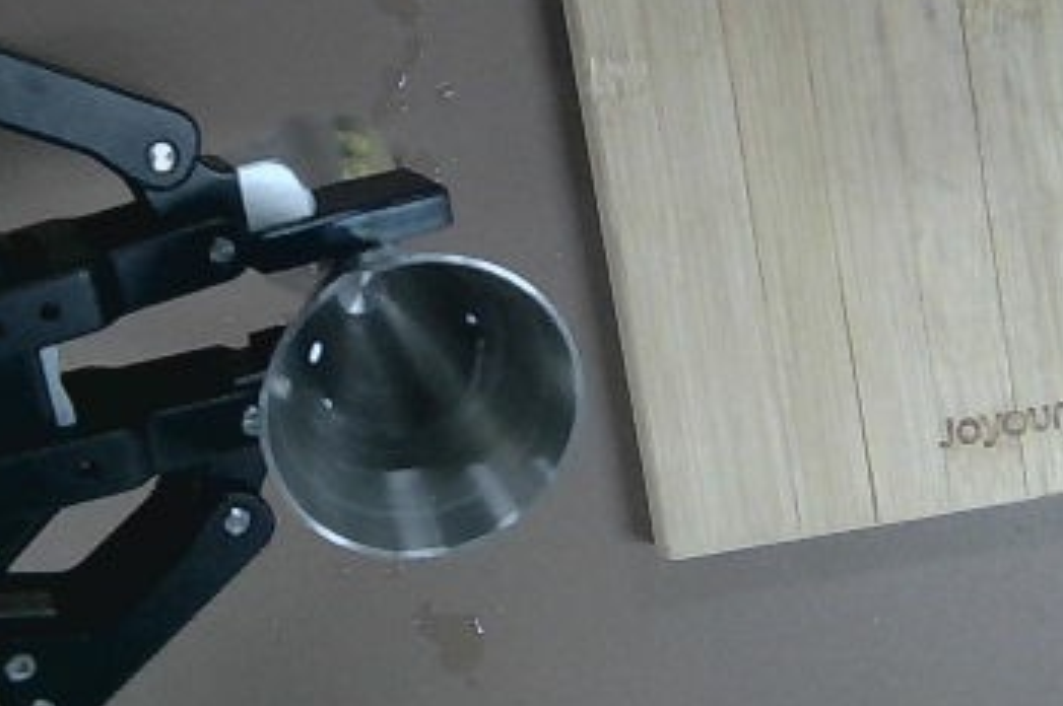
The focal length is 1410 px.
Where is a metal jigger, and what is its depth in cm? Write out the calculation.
Location: (421, 391)
Endpoints: (263, 404), (577, 404)
Size in the image = 577 - 263 = 314 px
Actual size ≈ 4.7 cm
Depth = focal length * actual size / size in the image = 1410 * 4.7 / 314 = 21.1 cm
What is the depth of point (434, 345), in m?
0.22
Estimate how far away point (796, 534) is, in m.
0.42
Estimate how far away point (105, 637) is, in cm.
24.4
